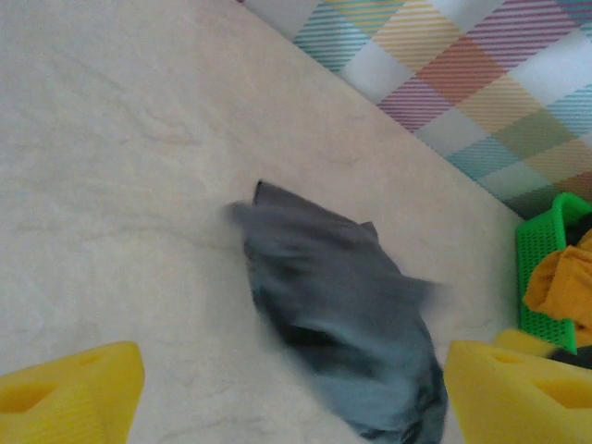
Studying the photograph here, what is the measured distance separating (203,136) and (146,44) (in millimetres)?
128

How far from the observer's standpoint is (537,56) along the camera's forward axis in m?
0.473

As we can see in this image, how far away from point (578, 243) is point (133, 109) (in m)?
0.718

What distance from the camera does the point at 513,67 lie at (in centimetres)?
49.3

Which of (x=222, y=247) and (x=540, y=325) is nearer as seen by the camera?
(x=222, y=247)

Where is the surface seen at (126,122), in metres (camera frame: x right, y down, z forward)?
(-0.179, -0.110, 0.392)

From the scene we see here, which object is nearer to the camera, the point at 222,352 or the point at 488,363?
the point at 488,363

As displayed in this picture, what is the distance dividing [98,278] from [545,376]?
0.357 metres

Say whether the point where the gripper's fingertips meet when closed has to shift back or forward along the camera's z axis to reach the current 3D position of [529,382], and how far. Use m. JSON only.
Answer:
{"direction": "back", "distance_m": 0.025}

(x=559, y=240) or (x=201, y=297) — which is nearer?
(x=201, y=297)

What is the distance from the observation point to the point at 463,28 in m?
0.468

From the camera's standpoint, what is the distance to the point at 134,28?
426mm

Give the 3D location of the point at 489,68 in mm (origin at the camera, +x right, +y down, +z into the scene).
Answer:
(280, -217, 505)

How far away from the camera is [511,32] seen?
1.497 ft

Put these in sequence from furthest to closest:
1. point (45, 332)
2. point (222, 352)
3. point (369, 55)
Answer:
point (369, 55) > point (222, 352) > point (45, 332)

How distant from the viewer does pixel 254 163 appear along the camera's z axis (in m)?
0.458

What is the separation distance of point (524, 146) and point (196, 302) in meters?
0.580

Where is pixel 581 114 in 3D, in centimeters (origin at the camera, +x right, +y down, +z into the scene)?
(42.5, -16.0, 52.6)

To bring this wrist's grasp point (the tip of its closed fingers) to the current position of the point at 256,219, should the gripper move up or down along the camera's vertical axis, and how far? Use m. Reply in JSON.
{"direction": "up", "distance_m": 0.039}

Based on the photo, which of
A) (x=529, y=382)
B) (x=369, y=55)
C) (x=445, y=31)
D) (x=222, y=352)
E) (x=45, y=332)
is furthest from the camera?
(x=369, y=55)

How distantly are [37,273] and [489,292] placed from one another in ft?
2.111

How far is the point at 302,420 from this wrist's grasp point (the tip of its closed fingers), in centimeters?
35.7

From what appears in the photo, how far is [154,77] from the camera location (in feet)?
1.388

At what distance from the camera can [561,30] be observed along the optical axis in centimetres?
43.9

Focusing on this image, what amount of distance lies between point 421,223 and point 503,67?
0.810 ft

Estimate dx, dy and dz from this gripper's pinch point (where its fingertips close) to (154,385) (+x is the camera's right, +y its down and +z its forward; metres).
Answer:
(-0.130, 0.117, 0.247)

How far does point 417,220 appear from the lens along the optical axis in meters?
0.577
